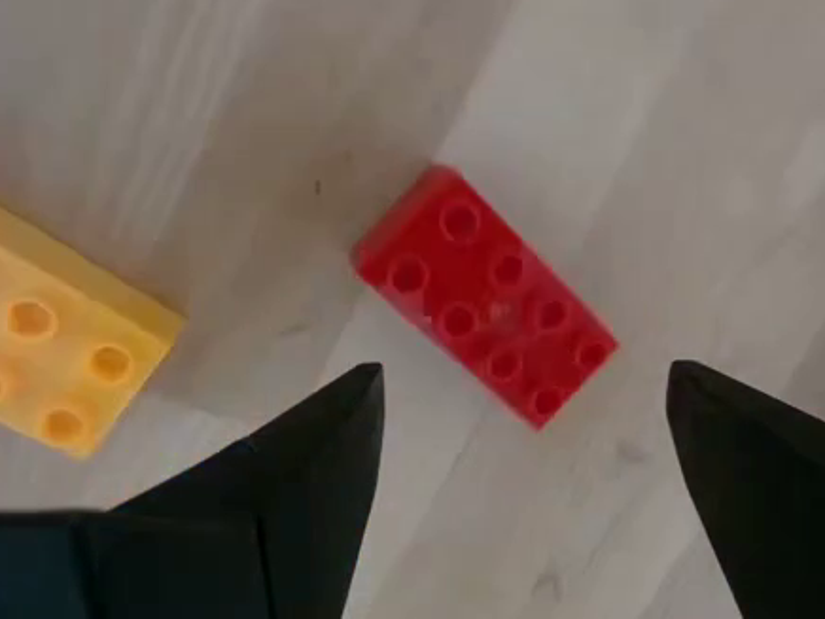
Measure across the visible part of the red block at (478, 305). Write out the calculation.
Actual size ~ 3.0 cm
Opposite edges: (441, 345), (530, 250)
Apparent size = sqrt((530 - 441)**2 + (345 - 250)**2) = 130 px
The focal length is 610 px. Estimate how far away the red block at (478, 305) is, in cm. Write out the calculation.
Depth = focal length * actual size / apparent size = 610 * 3.0 / 130 = 14.1 cm
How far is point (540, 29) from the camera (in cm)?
14.8
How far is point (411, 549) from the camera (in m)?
0.178
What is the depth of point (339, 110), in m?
0.140
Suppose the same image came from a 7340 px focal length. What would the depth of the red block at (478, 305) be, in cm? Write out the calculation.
Depth = focal length * actual size / apparent size = 7340 * 3.0 / 130 = 169.4 cm
